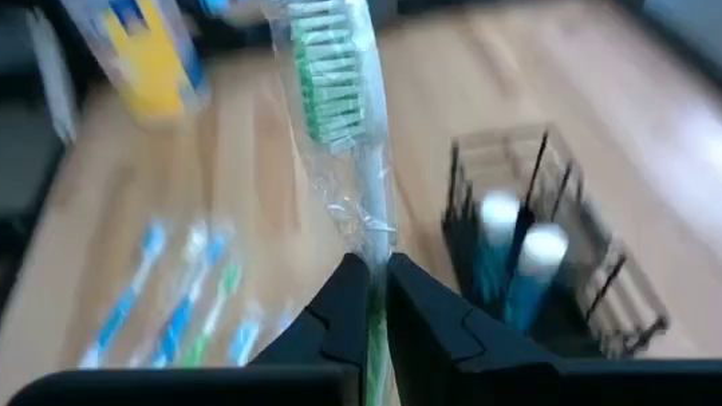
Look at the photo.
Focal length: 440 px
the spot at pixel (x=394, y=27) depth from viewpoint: 61 cm.
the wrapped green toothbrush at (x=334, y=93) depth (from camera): 11 cm.
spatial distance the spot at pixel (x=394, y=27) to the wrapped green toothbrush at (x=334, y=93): 55 cm.
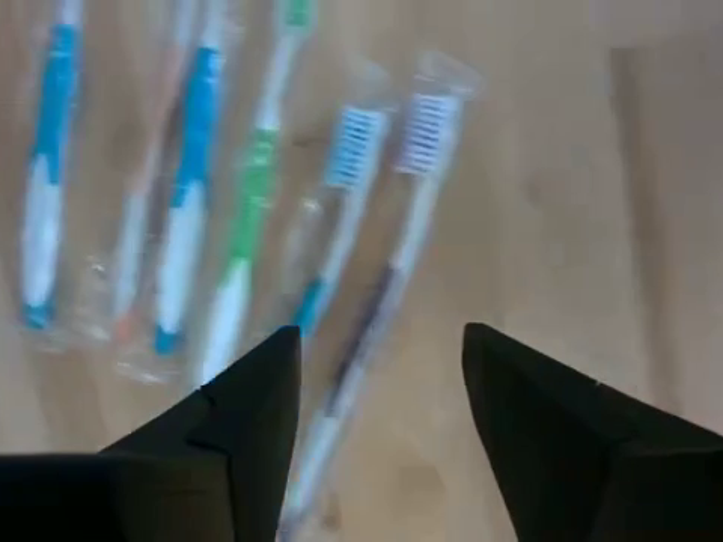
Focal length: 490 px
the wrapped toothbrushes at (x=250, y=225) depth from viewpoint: 19 cm.
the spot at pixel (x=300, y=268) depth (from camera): 19 cm.
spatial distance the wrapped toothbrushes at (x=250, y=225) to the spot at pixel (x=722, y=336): 19 cm.
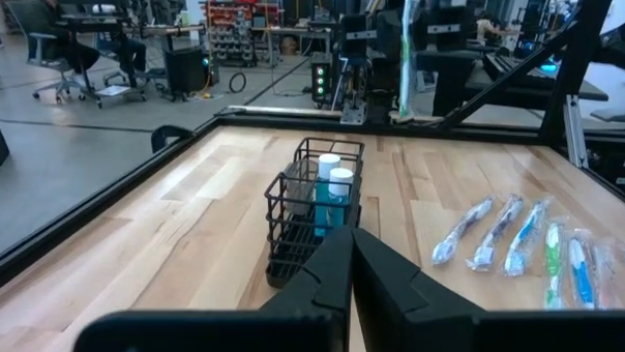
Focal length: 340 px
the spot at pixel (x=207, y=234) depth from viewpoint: 43 cm.
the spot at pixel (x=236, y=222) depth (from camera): 46 cm.
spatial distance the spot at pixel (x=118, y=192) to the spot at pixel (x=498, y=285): 52 cm.
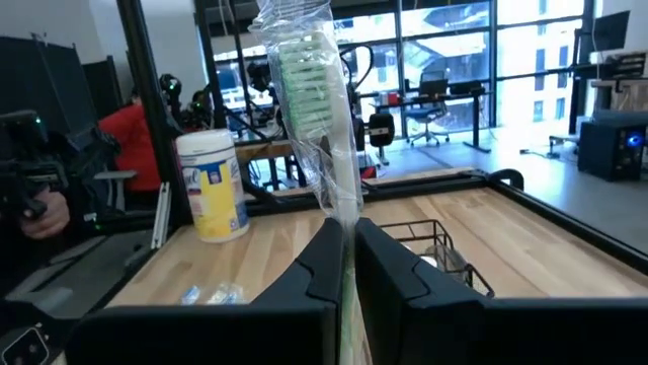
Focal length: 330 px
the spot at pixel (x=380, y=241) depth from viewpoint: 9 cm.
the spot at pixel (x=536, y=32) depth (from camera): 448 cm.
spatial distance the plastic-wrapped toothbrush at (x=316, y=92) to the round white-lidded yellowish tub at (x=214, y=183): 54 cm.
